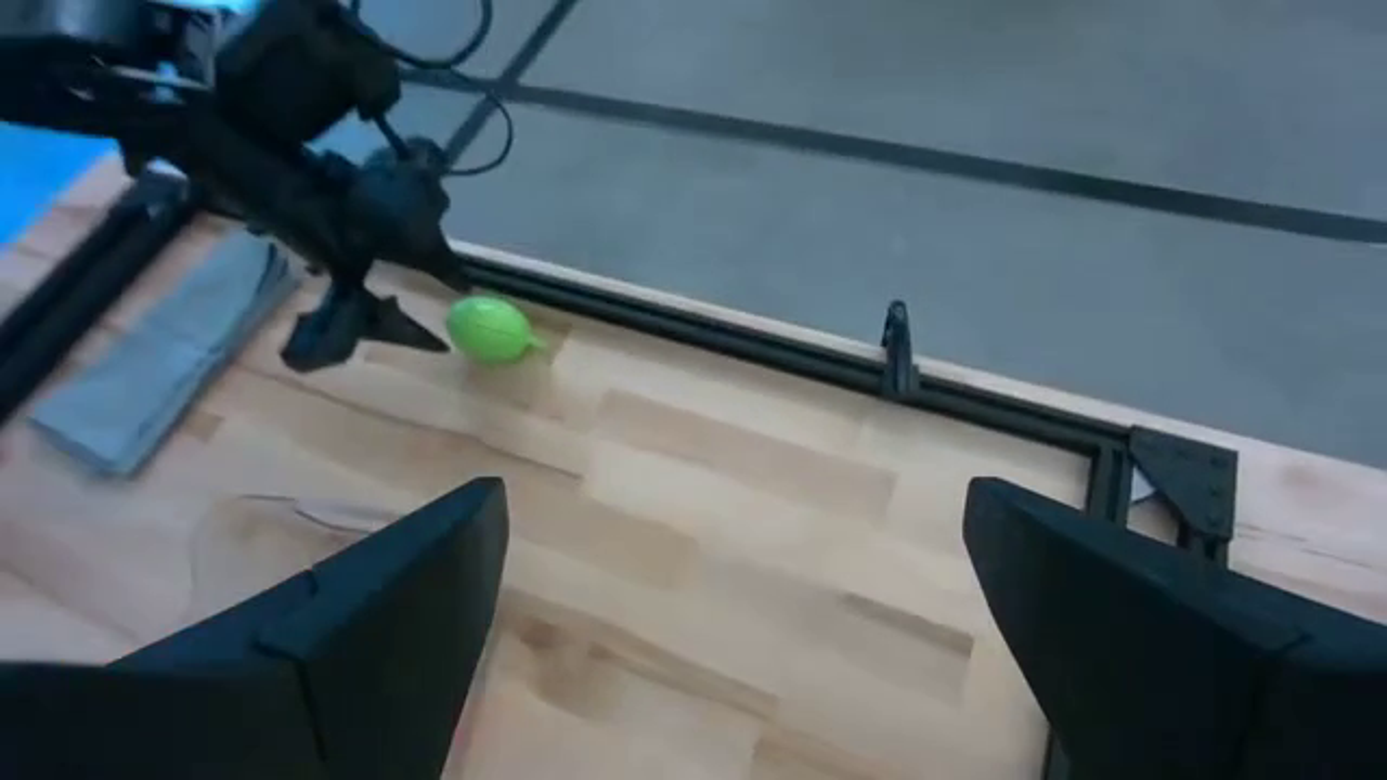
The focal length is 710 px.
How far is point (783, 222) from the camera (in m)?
1.699
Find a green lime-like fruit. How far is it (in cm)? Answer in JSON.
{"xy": [493, 336], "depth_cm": 54.5}
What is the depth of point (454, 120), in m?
2.083
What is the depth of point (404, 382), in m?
0.578
